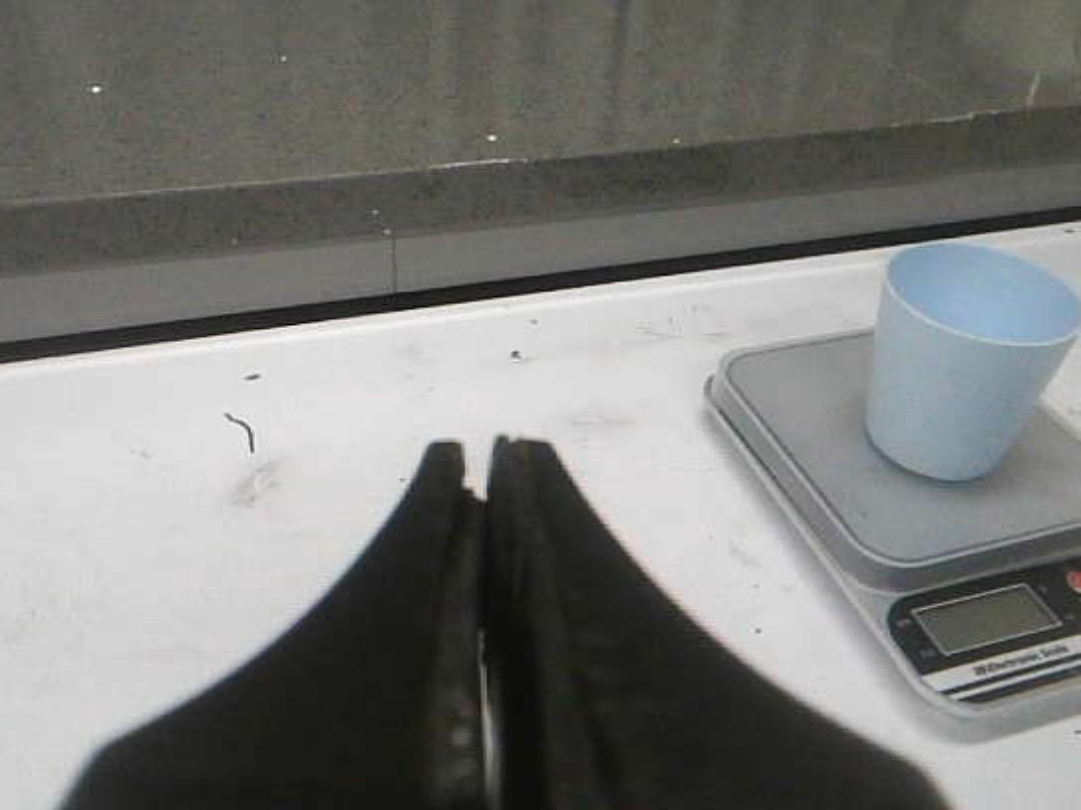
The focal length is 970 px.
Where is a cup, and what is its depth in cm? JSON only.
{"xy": [962, 378], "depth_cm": 38.1}
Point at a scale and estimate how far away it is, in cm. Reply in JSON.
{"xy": [990, 582], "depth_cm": 39.5}
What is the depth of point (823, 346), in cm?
50.2
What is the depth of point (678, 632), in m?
0.08
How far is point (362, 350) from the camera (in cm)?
55.4
